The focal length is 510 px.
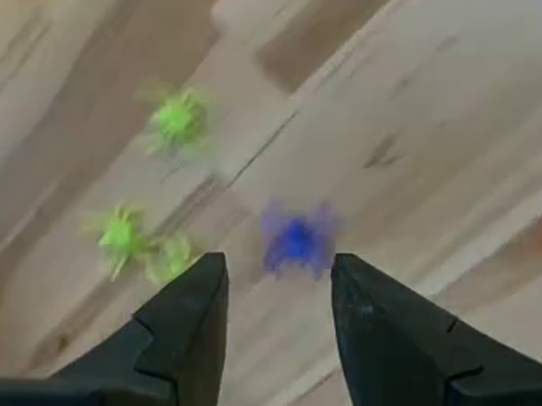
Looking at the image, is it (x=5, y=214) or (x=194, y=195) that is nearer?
(x=194, y=195)

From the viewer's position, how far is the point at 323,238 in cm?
19.3

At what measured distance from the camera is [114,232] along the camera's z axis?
0.212 meters

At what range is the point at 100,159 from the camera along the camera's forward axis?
0.208m

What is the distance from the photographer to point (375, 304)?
0.266 ft

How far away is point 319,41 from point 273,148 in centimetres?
4.2

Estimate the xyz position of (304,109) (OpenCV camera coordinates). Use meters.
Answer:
(0.012, -0.034, 0.187)

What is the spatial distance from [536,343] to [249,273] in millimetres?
105

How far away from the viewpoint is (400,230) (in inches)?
7.36

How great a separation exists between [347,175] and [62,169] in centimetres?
11.9

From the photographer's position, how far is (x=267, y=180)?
0.194 m

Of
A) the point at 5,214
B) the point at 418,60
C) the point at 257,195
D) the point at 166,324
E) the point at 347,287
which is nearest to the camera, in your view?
the point at 166,324

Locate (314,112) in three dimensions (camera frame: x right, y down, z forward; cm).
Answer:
(1.5, -3.3, 18.6)

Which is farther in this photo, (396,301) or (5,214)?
(5,214)

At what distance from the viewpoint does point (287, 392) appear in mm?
207

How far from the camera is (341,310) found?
0.318 feet

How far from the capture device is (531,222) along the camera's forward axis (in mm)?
177

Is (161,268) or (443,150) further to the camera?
(161,268)

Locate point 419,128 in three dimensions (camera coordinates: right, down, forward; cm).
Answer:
(5.1, -2.6, 17.9)

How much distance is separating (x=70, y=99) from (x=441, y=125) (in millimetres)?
145

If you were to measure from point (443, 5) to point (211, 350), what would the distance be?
14.3 centimetres

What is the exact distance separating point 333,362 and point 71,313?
11.6 cm

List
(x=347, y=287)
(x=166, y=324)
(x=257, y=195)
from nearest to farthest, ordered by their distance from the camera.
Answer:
1. (x=166, y=324)
2. (x=347, y=287)
3. (x=257, y=195)
